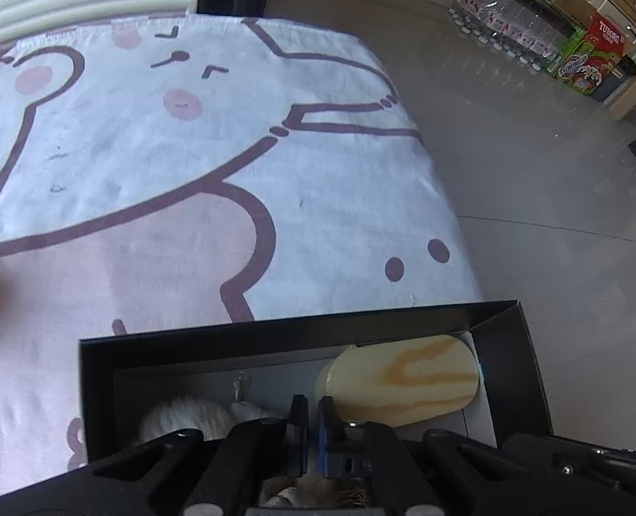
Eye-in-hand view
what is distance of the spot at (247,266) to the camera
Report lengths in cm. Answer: It's roughly 21.6 centimeters from the lens.
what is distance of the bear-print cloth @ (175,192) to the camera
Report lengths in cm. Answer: Depth: 22.8 centimeters.
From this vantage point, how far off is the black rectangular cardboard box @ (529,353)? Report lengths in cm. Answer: About 16.0 centimeters.
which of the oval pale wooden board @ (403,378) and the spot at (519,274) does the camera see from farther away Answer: Probably the spot at (519,274).
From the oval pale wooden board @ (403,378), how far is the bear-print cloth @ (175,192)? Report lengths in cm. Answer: roughly 17.8 centimeters
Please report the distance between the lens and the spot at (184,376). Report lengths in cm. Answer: The camera is 16.7 centimeters from the spot at (184,376).
